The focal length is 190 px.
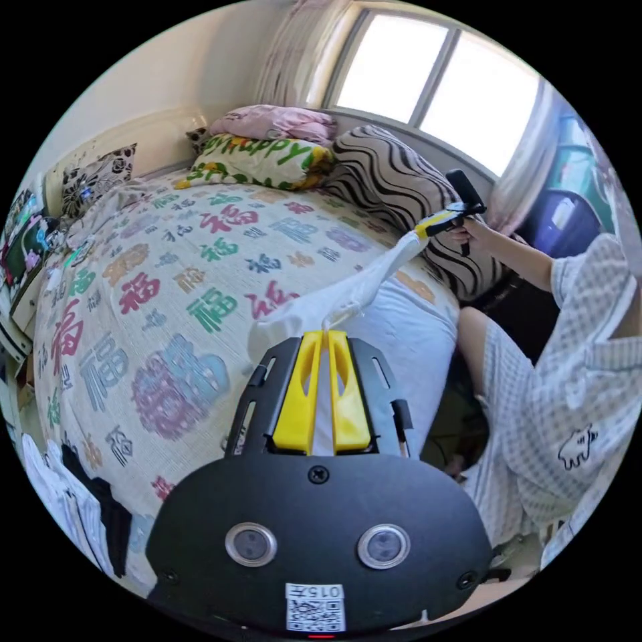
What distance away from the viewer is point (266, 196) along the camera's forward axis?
2.128ft

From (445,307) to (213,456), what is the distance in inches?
25.68

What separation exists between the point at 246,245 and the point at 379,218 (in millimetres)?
675

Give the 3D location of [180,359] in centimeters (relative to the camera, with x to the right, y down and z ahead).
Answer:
(-23.8, 5.4, 25.4)

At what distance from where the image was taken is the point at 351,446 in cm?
5.9

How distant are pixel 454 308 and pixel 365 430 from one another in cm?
62.1

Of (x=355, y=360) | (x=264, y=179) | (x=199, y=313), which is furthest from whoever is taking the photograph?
(x=264, y=179)

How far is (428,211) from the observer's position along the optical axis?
0.53 metres

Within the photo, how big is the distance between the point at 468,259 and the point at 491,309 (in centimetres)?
20.0

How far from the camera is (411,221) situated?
583 mm

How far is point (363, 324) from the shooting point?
387 millimetres

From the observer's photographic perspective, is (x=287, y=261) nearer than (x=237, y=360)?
No

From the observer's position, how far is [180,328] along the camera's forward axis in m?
0.28

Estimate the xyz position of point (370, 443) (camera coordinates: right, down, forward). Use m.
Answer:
(0.017, 0.043, 0.061)

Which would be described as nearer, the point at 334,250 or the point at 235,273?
the point at 235,273

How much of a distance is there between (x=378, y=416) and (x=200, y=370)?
287 millimetres

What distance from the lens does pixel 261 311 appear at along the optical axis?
342mm

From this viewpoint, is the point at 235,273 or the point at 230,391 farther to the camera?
the point at 235,273

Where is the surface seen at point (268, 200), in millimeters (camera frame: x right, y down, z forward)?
(-223, -505, 631)

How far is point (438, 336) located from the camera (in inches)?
16.89

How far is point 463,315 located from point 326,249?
0.47 meters

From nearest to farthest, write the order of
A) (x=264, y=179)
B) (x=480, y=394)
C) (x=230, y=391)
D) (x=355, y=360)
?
(x=355, y=360) → (x=230, y=391) → (x=480, y=394) → (x=264, y=179)

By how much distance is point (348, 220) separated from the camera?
2.239 feet
